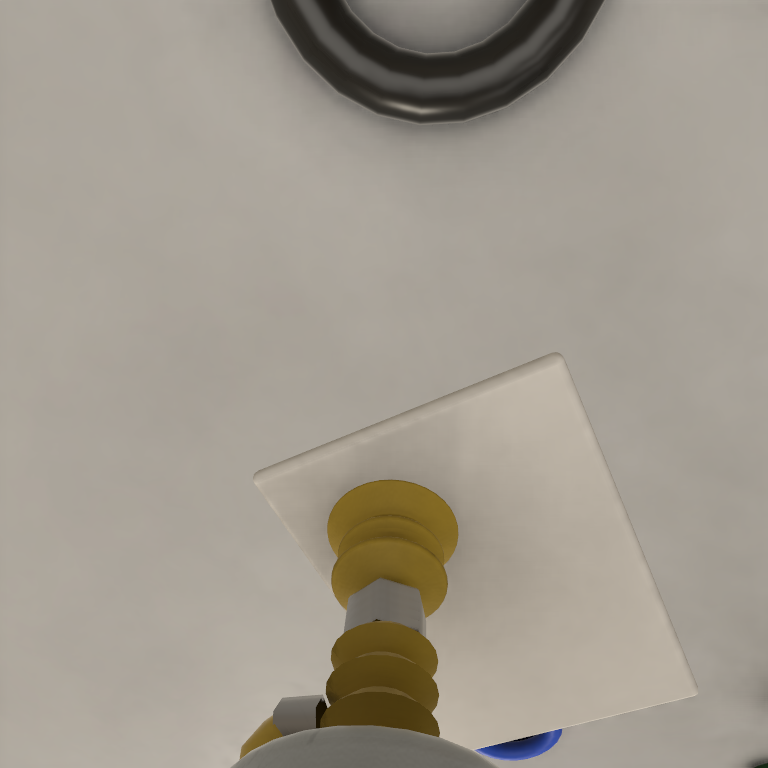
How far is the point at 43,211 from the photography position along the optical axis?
296 millimetres

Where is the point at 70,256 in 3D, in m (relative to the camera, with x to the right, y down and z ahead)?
(-0.152, -0.062, 0.305)

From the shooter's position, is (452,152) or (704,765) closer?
(452,152)

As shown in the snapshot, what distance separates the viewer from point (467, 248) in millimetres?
292

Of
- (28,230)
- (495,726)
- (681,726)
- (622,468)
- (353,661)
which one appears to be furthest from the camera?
(681,726)

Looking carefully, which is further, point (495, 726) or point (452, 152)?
point (452, 152)

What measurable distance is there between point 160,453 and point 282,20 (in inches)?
9.07

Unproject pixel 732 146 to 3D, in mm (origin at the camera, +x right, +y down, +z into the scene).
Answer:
(147, -100, 266)

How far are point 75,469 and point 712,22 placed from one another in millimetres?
381

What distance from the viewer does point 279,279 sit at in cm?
30.5

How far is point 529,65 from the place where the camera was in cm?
23.4

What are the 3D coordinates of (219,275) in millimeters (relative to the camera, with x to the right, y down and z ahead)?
(-80, -53, 305)

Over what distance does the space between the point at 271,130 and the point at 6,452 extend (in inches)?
9.52

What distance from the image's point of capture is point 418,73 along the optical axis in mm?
238

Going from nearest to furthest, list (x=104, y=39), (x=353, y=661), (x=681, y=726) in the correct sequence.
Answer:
(x=353, y=661) < (x=104, y=39) < (x=681, y=726)

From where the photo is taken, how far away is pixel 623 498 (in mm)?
352

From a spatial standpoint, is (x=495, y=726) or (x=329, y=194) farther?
(x=329, y=194)

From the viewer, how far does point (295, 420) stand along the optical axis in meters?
0.34

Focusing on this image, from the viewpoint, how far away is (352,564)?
10.5 centimetres

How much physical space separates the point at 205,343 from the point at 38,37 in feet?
0.48

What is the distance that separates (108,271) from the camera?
1.010 ft

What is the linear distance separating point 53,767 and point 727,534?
1.742 ft
